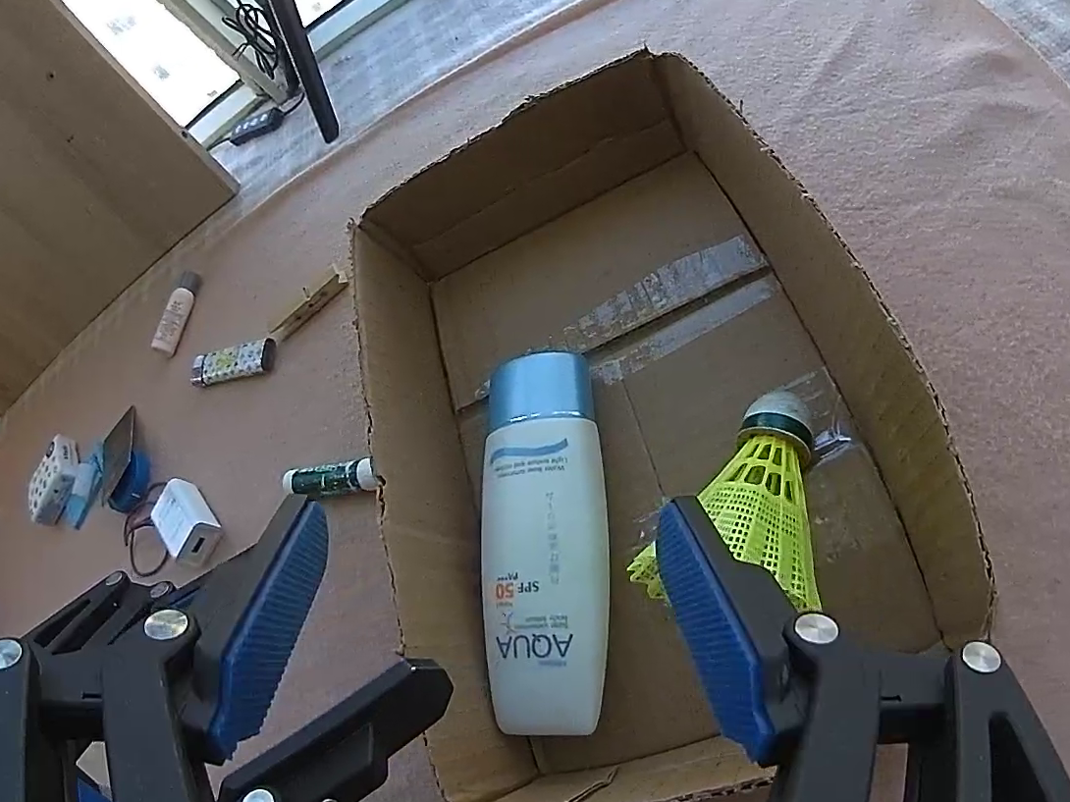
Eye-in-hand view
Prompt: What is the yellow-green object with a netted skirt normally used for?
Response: Playing badminton

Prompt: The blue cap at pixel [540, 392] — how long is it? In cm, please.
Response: ~4.0 centimeters

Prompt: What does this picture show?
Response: A gripper is held over an open cardboard box containing a white bottle and a shuttlecock, with several small items lying on the pinkish cloth beside it.

